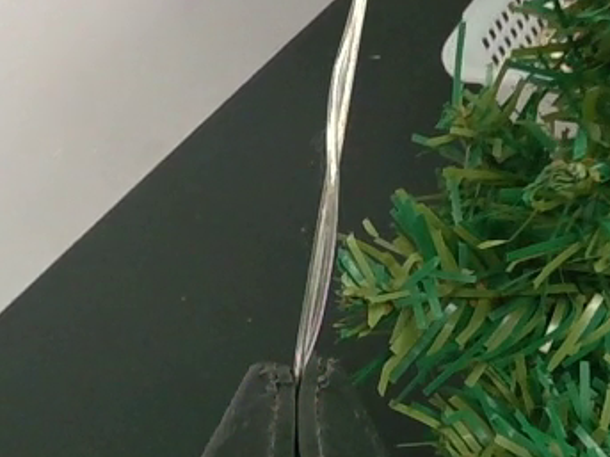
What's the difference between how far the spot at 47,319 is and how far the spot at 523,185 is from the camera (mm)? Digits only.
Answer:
465
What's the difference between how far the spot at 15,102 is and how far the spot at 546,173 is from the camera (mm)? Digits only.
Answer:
470
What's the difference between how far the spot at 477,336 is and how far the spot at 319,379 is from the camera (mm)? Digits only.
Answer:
51
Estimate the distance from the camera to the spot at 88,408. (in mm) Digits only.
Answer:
508
